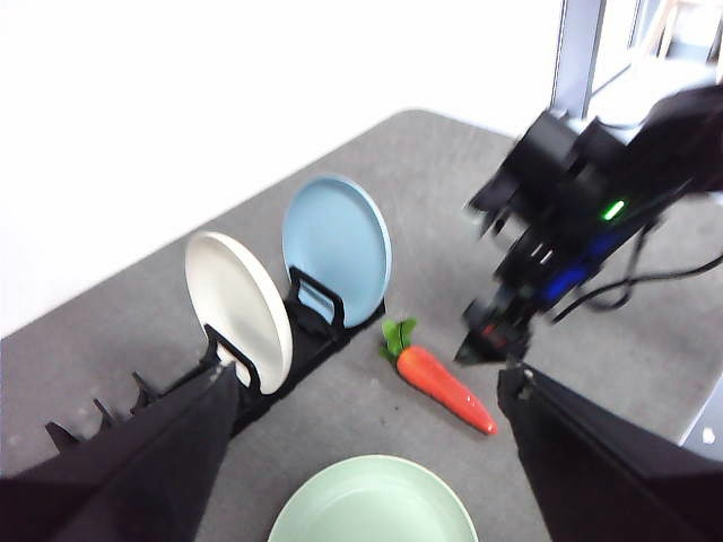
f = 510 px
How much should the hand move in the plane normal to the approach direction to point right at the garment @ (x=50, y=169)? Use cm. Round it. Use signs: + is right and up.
garment not visible
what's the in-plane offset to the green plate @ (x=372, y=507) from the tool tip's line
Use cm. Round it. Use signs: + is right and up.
[0, -34]
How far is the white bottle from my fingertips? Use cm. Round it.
white bottle not visible
